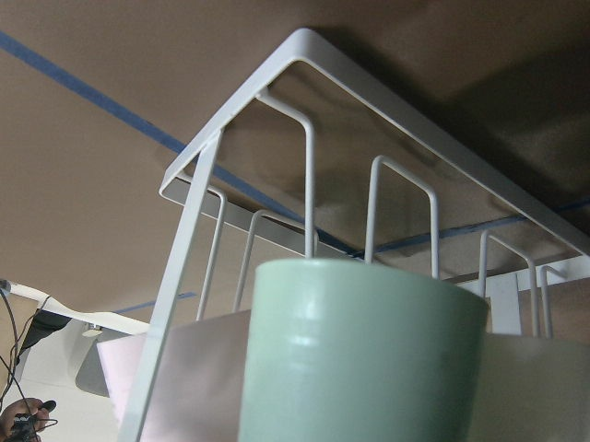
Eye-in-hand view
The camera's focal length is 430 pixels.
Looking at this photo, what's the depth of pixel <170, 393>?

about 17.8 cm

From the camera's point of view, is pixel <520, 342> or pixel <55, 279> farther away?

pixel <55, 279>

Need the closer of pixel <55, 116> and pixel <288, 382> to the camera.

pixel <288, 382>

